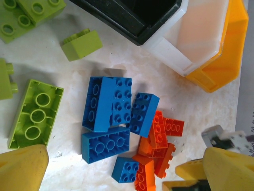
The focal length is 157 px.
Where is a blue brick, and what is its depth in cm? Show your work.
Pixel: (106, 104)
Edge pixels: (95, 131), (103, 77)
Size in pixels = √((103 - 95)² + (131 - 77)²) = 55 px
Physical size ≈ 6.2 cm
Depth = focal length · physical size / size in pixels = 157 · 6.2 / 55 = 17.7 cm
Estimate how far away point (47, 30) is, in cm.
16.4
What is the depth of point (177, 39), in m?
0.31
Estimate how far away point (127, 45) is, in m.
0.23
